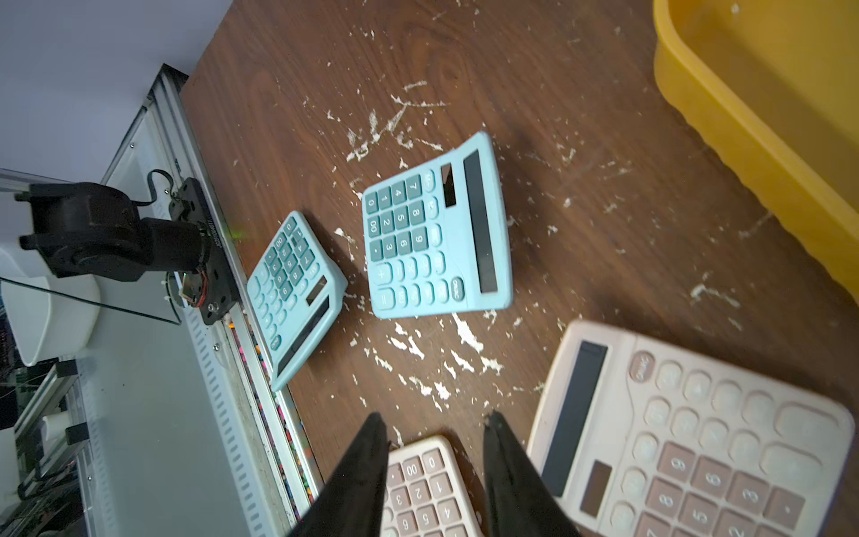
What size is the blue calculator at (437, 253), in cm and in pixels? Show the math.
Physical size ≈ 11.7 cm
Edges: (427, 162), (444, 313)
Size in pixels = sqrt((444 - 427)^2 + (313 - 162)^2) = 152 px
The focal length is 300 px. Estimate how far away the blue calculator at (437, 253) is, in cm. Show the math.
Depth = focal length * physical size / size in pixels = 300 * 11.7 / 152 = 23.1 cm
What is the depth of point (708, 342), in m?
0.187
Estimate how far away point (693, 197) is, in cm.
19.0
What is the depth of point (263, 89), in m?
0.399
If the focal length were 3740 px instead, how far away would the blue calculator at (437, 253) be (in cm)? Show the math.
Depth = focal length * physical size / size in pixels = 3740 * 11.7 / 152 = 287.9 cm
